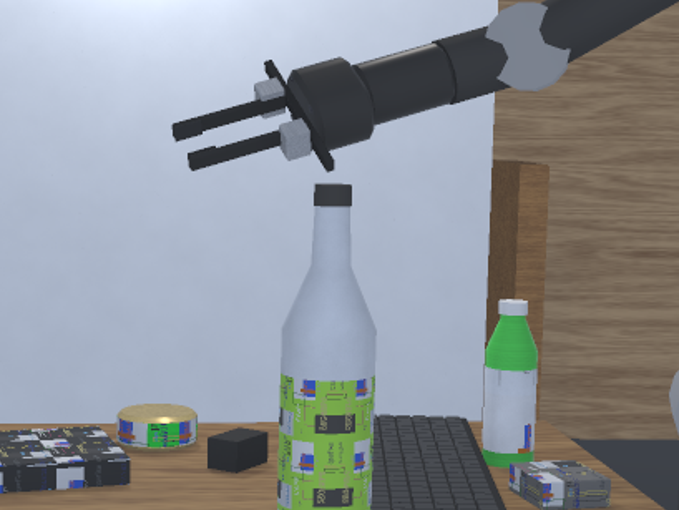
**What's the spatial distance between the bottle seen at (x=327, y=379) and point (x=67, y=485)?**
Roughly 36.3 centimetres.

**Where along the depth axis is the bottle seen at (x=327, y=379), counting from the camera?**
Roughly 113.7 centimetres.

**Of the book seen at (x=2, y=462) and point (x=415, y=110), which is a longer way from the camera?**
Farther: the book seen at (x=2, y=462)

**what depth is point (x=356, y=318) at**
Close to 114.5 centimetres.

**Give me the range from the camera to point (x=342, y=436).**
Estimated at 114.3 centimetres.

